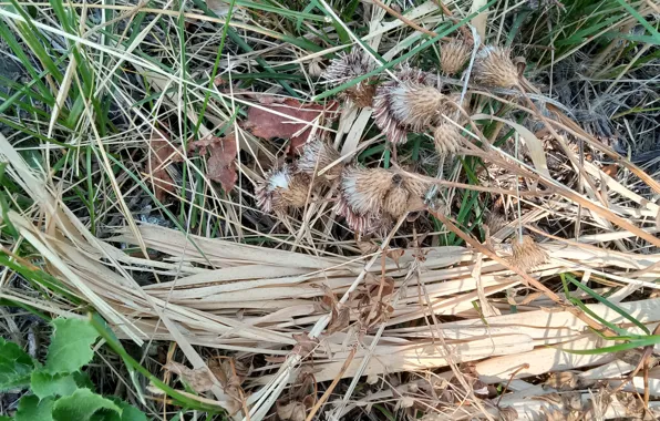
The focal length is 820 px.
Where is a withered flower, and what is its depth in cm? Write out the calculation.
Position in the image: (408, 104)
Edge pixels: (381, 130), (435, 78)
Span in the image = sqrt((435 - 381)^2 + (130 - 78)^2) = 75 px
True span ≈ 3.5 cm
Distance from the camera = focal length * true span / span in the image = 820 * 3.5 / 75 = 38.3 cm
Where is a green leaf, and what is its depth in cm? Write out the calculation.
Position in the image: (70, 346)
Edge pixels: (55, 372), (84, 320)
Span in the image = sqrt((84 - 55)^2 + (372 - 320)^2) = 60 px
True span ≈ 2.8 cm
Distance from the camera = focal length * true span / span in the image = 820 * 2.8 / 60 = 38.3 cm
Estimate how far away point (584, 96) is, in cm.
47.2
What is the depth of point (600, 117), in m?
0.468
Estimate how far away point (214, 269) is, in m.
0.435
